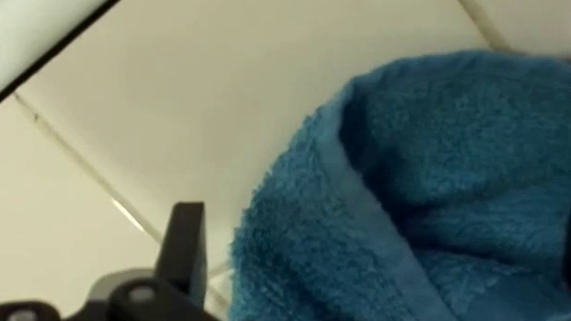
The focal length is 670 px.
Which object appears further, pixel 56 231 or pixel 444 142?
pixel 56 231

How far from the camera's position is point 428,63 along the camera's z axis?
162 millimetres

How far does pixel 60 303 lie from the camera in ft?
0.747

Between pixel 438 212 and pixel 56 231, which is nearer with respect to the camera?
pixel 438 212

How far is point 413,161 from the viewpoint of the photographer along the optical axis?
173 mm

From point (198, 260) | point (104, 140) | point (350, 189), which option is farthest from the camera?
point (104, 140)

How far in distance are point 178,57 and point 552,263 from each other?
0.351 feet

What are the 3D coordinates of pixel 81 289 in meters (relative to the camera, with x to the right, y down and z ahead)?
(-0.068, 0.043, 0.223)

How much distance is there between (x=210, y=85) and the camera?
0.180 m

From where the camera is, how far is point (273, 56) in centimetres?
17.3

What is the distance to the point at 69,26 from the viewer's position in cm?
17.8

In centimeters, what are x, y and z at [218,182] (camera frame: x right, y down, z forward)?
(-2.0, 0.6, 19.4)

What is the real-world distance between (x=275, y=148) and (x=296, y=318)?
46 mm

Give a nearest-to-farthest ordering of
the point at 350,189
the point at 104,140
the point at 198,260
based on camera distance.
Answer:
the point at 198,260 → the point at 350,189 → the point at 104,140

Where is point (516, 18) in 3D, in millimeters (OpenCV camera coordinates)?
(54, -34, 160)

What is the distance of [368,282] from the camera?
165 millimetres

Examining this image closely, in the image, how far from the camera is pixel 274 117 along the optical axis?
0.596 feet

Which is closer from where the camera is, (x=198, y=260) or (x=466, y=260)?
(x=198, y=260)

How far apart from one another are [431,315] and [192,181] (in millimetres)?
76

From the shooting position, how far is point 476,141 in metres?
0.167

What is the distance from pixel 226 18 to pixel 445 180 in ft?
0.227

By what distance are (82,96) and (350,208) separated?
0.082 meters
